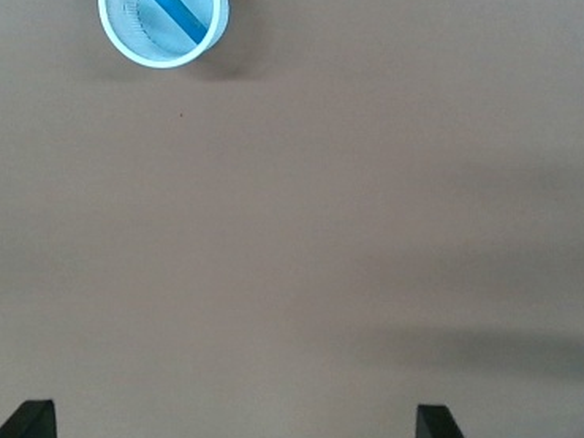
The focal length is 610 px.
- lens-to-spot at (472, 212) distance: 58.9 centimetres
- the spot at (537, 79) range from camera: 54.9 centimetres
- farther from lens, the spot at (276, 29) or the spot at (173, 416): the spot at (173, 416)
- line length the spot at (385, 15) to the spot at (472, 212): 20.3 centimetres
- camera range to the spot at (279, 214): 59.1 centimetres
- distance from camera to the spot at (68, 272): 61.2 centimetres
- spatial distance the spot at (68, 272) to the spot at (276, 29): 31.5 centimetres
